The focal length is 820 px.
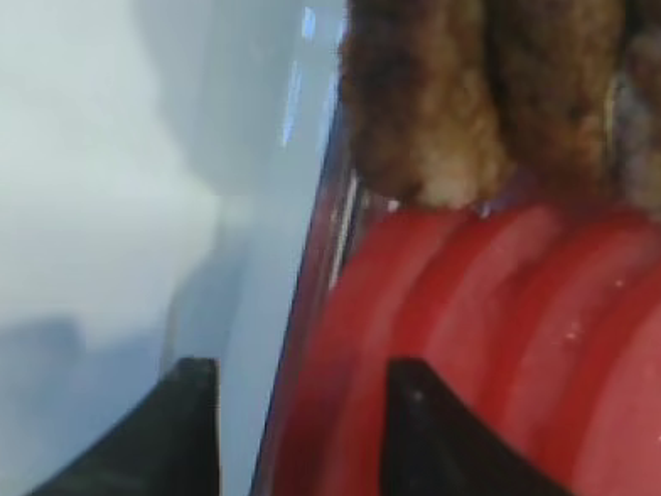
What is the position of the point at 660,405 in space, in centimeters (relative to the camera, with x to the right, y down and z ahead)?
(6.4, 3.1, 16.4)

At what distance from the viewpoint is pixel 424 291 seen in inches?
5.31

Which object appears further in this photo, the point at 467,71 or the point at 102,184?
the point at 102,184

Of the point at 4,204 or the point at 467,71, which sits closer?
the point at 467,71

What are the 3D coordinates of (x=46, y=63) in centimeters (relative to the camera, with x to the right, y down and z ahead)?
(-5.6, -3.7, 16.2)

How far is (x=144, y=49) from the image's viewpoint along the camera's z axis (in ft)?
0.540

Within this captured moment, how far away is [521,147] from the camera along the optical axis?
0.446 ft

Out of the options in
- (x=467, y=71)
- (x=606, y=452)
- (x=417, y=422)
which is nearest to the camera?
(x=417, y=422)

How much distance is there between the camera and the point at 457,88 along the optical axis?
0.120 metres

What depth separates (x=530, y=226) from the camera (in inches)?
5.92

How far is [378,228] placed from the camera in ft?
0.438

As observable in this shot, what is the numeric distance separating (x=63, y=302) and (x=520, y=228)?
0.095m

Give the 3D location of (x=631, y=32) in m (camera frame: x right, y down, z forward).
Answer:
(0.045, -0.032, 0.125)

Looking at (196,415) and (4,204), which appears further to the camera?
(4,204)

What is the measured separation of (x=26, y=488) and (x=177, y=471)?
0.109 metres

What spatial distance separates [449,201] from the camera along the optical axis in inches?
4.95

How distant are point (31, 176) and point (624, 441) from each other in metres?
0.128

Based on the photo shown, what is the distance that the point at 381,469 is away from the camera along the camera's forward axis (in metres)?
0.119

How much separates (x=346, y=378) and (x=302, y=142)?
0.214ft

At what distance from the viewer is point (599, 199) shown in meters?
0.144

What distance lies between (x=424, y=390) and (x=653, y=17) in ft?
0.213

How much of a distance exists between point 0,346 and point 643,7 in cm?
13.8

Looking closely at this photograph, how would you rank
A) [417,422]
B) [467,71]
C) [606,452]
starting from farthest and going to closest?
[606,452]
[467,71]
[417,422]
